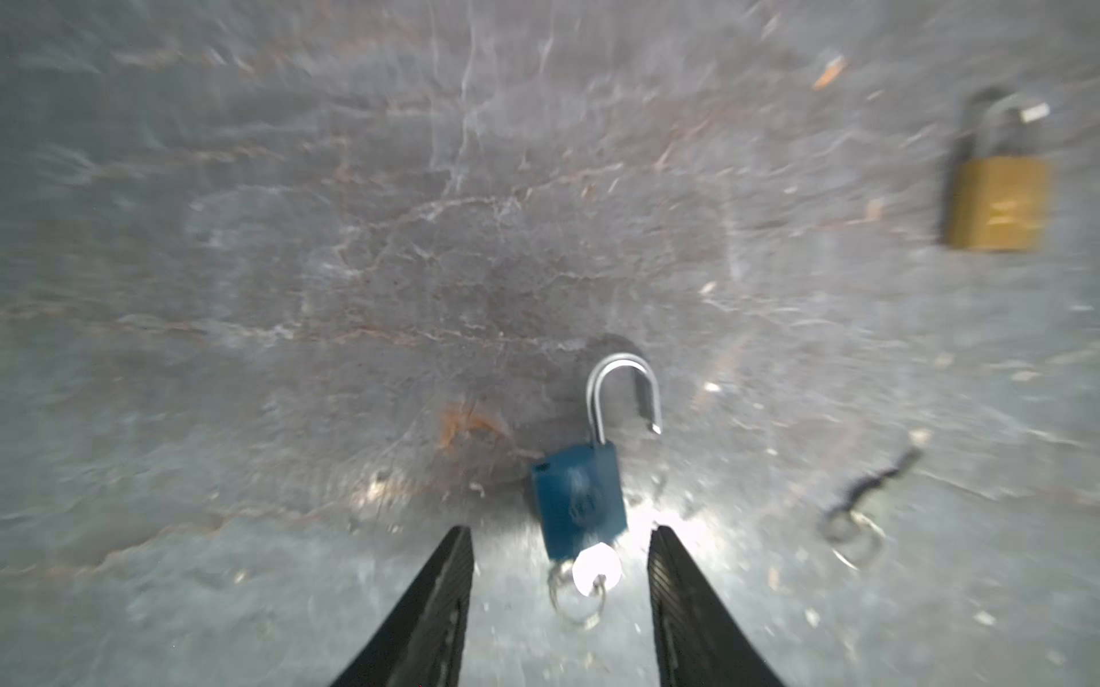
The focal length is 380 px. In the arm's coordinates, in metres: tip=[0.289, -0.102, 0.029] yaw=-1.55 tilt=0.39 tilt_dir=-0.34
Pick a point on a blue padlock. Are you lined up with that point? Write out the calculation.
Blue padlock: at (577, 500)
Where the gripper would land: (548, 529)
Error right in the picture ≈ 0.008 m
Error up in the picture ≈ 0.007 m
Picture right, in the arm's axes = (cos(yaw), sin(yaw)) = (cos(-1.55), sin(-1.55)) = (0.021, -1.000)
Picture up, in the arm's axes = (-sin(yaw), cos(yaw)) = (1.000, 0.021)
Move = error right × picture right + error up × picture up = 0.008 × (0.021, -1.000) + 0.007 × (1.000, 0.021) = (0.007, -0.008) m
Target = tip + move = (0.289, -0.102) + (0.007, -0.008) = (0.296, -0.110) m
Length of the move = √(0.007² + (-0.008)²) = 0.011 m
Lined up (within 0.02 m)? 0.011 < 0.02, so yes
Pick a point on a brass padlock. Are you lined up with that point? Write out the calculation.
Brass padlock: at (997, 202)
Where the gripper would land: (548, 529)
Error right in the picture ≈ 0.132 m
Error up in the picture ≈ 0.083 m
Picture right, in the arm's axes = (cos(yaw), sin(yaw)) = (cos(-1.55), sin(-1.55)) = (0.021, -1.000)
Picture up, in the arm's axes = (-sin(yaw), cos(yaw)) = (1.000, 0.021)
Move = error right × picture right + error up × picture up = 0.132 × (0.021, -1.000) + 0.083 × (1.000, 0.021) = (0.086, -0.130) m
Target = tip + move = (0.289, -0.102) + (0.086, -0.130) = (0.375, -0.232) m
Length of the move = √(0.086² + (-0.130)²) = 0.156 m
Lined up (within 0.02 m)? 0.156 ≥ 0.02, so no
